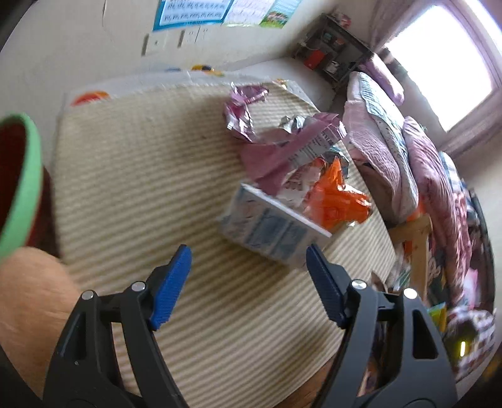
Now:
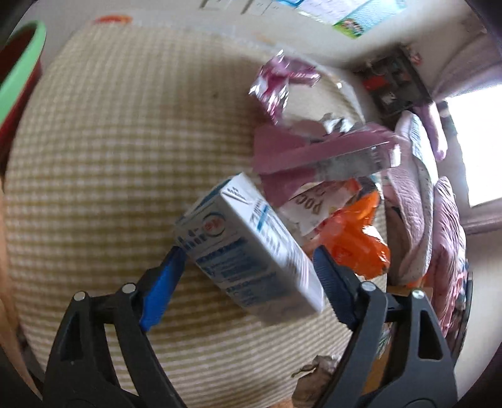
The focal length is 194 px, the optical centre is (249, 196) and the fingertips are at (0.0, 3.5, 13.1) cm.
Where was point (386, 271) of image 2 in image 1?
[374, 211]
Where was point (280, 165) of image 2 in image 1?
[266, 169]
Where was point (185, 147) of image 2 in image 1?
[201, 181]
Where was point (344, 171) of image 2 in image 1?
[308, 156]
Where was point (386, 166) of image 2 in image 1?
[336, 140]
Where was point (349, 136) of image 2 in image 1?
[304, 131]
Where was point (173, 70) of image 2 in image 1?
[165, 129]
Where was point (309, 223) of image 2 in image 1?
[299, 197]
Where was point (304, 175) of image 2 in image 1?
[283, 169]
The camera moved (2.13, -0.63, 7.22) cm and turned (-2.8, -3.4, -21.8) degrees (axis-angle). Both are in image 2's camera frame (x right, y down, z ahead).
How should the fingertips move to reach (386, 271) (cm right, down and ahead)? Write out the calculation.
Match in image 1: (374, 211)
Lens distortion: too large to triangulate
Depth by eye ≈ 17.6 cm
Right of the camera ≈ 16.4 cm
Down from the camera ≈ 9.0 cm
From the fingertips = (right, down, depth) − fingertips = (16.4, 9.0, 17.6) − (0.0, 3.5, 13.1) = (16.4, 5.5, 4.5) cm
If I closed now, would that point be between the fingertips? no
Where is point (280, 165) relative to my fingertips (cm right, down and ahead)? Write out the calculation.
Match in image 1: (266, 169)
Lens distortion: small
Corrected for the turn = (266, 169) rotated by (2.8, 3.4, 21.8) degrees = (288, 170)
Shift in x = 288 − 280 = 8 px, too small to triangulate
Depth by eye ≈ 14.7 cm
Right of the camera = (x − centre x) × depth ÷ focal length = (280 − 249) × 14.7 ÷ 194 = 2.3 cm
Down from the camera = (y − centre y) × depth ÷ focal length = (165 − 196) × 14.7 ÷ 194 = -2.3 cm
From the fingertips = (right, down, depth) − fingertips = (2.3, -2.3, 14.7) − (0.0, 3.5, 13.1) = (2.3, -5.8, 1.6) cm
If I closed now, would that point be between the fingertips? no
